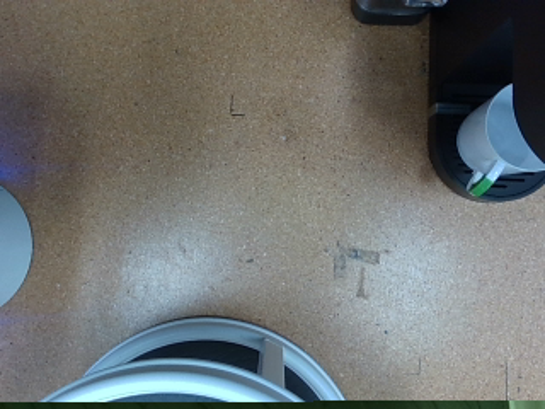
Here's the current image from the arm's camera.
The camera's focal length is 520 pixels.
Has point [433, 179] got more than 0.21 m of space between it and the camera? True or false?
true
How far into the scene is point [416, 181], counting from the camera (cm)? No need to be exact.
52 cm
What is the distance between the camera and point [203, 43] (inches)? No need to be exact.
21 in
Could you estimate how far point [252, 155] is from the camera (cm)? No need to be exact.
52 cm
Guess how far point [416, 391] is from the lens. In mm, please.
509 mm
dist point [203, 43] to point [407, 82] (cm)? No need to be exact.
21 cm
